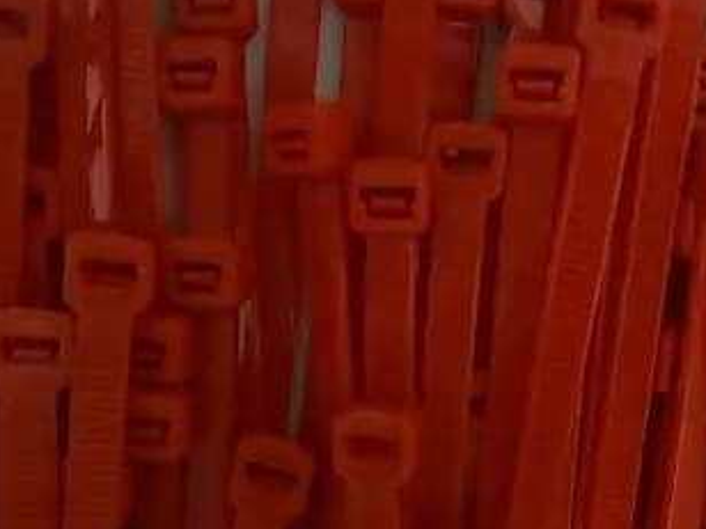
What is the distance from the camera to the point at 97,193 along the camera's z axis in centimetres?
10.6

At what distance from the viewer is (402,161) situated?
10.5 cm

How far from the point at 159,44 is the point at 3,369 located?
41 mm

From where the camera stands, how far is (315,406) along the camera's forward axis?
10.8 cm

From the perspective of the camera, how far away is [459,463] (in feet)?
0.35

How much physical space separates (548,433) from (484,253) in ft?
0.08

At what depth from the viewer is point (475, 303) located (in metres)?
0.11

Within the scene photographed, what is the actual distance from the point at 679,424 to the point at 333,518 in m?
0.04

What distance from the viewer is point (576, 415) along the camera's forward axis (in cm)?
10.8

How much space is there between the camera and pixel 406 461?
0.343ft

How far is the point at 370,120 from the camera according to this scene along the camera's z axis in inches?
4.26

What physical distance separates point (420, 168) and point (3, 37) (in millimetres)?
48

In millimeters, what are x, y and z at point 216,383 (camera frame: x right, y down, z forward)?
(-16, 14, 107)

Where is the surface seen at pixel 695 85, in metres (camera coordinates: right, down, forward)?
(0.041, -0.021, 0.105)

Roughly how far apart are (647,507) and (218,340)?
0.06 metres

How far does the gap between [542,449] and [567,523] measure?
0.41 inches

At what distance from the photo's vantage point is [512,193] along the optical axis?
0.11m

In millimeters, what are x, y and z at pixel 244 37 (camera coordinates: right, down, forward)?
(-13, -27, 109)
